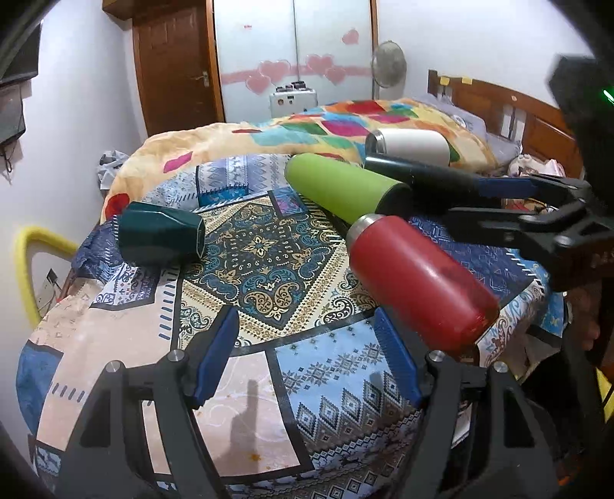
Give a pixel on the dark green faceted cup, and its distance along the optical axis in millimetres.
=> column 164, row 239, 199 mm
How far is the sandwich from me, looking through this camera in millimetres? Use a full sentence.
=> I can't see the sandwich here.
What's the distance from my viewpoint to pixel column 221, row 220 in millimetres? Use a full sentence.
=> Pixel column 221, row 220 lies at roughly 300 mm from the camera.
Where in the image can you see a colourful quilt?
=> column 307, row 127
